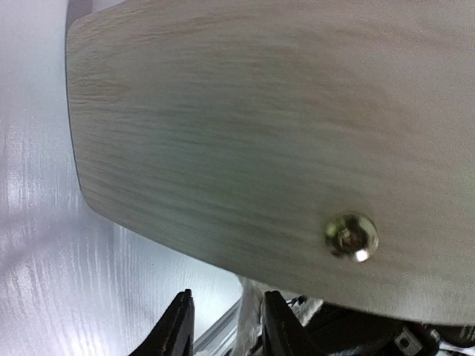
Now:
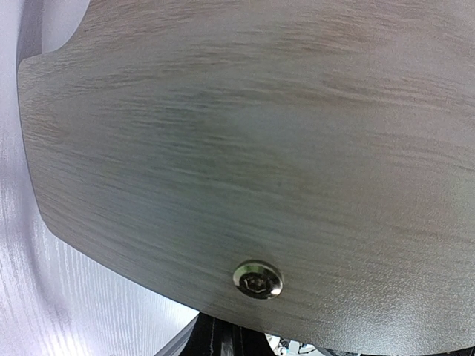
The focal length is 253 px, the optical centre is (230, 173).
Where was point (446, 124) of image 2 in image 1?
out of view
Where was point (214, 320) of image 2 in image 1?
on the gripper
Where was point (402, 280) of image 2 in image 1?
out of view
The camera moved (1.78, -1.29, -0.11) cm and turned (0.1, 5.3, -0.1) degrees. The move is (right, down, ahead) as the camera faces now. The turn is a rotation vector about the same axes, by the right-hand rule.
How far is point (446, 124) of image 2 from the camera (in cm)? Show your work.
Match in image 1: out of view, so can't triangulate
Estimated depth: about 3.3 cm
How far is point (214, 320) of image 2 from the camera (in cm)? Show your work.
Match in image 1: it moves with the camera, so can't triangulate
Estimated depth: about 7.1 cm
